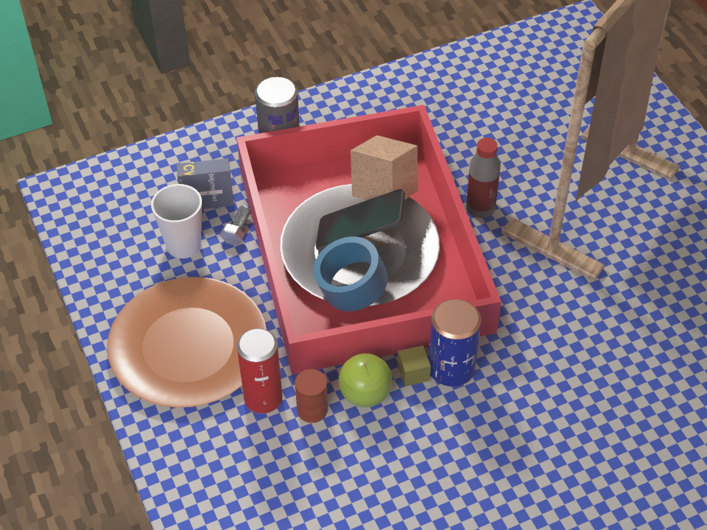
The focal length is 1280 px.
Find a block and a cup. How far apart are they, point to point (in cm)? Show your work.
Block: pixel (414, 366), depth ≈ 175.4 cm
Cup: pixel (179, 218), depth ≈ 192.9 cm
Difference in the image plane ≈ 40.4 cm
Depth difference = 192.9 - 175.4 = 17.5 cm
Total distance = sqrt(difference in the image plane^2 + depth difference^2) = sqrt(40.4^2 + 17.5^2) = 44.0 cm
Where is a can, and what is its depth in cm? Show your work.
Position in the image: (454, 342)
Opposite edges: (430, 341), (478, 344)
Size in pixels = sqrt((478 - 430)^2 + (344 - 341)^2) = 48 px
True size ≈ 6.4 cm
Distance = focal length * true size / size in pixels = 1280 * 6.4 / 48 = 170.7 cm
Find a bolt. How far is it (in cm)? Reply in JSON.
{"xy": [236, 227], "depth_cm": 191.9}
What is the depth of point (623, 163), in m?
2.038
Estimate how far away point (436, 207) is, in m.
1.978
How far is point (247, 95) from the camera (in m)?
3.183
